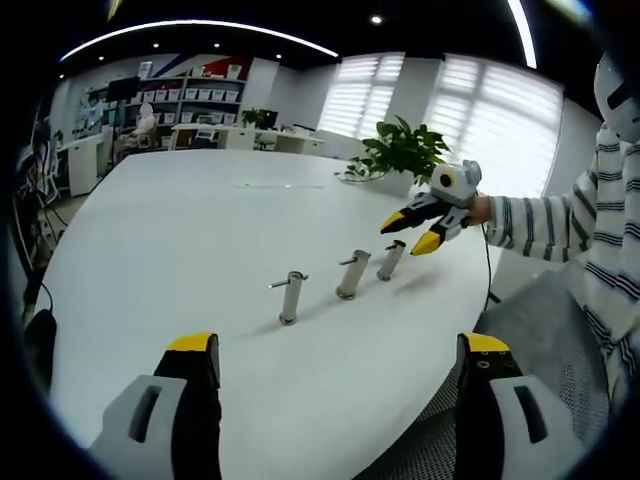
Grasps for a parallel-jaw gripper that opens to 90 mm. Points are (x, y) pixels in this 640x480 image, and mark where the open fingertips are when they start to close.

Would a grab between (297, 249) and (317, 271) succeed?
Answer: No

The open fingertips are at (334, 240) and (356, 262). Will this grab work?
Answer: No

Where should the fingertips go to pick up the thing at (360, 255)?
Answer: [[339, 261], [364, 289]]

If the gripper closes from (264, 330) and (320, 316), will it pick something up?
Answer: No

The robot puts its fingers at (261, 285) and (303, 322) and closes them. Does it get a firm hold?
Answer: Yes

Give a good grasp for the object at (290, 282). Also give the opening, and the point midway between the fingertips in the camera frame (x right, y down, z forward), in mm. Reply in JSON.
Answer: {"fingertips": [[282, 278], [289, 324]], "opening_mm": 60, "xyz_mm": [-47, 53, 196]}

